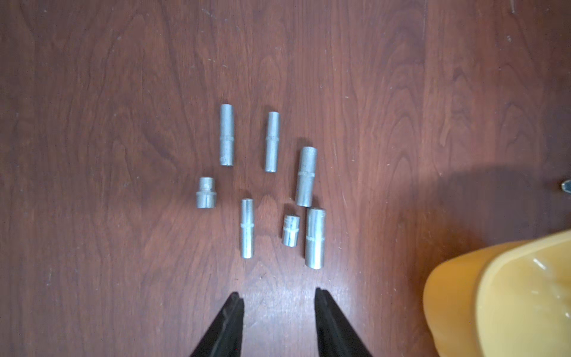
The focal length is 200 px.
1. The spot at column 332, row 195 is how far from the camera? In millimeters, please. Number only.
189
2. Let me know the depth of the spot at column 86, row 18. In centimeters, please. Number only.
15.4
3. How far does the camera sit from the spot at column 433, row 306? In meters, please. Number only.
0.166
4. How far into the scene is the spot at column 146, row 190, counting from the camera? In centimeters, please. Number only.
16.3
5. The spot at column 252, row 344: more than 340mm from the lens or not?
Nope.
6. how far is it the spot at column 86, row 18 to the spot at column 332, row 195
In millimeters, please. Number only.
240
